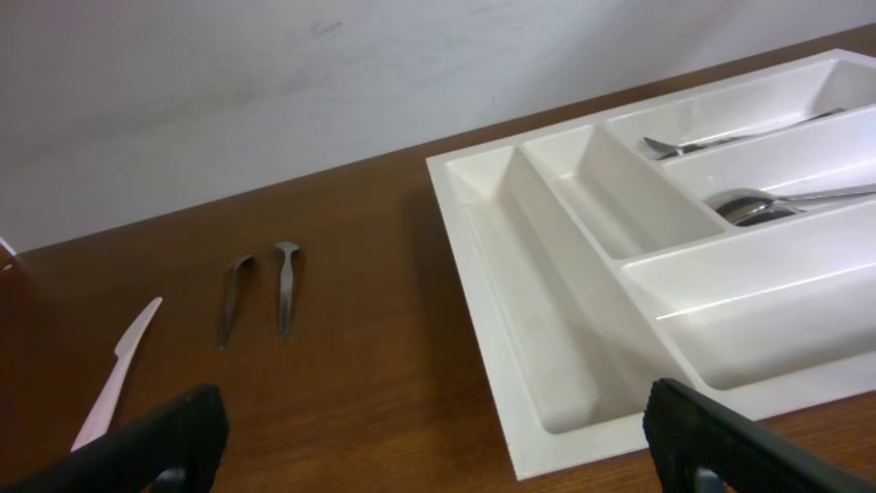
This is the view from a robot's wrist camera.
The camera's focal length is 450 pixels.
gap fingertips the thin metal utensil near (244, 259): 418 mm
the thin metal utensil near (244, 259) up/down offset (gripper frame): down 141 mm
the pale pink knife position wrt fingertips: left 257 mm; down 192 mm; forward 166 mm
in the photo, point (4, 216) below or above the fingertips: above
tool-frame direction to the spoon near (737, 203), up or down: down
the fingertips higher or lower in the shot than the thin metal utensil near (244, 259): lower
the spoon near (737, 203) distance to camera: 354 mm
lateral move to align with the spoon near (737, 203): right 239 mm
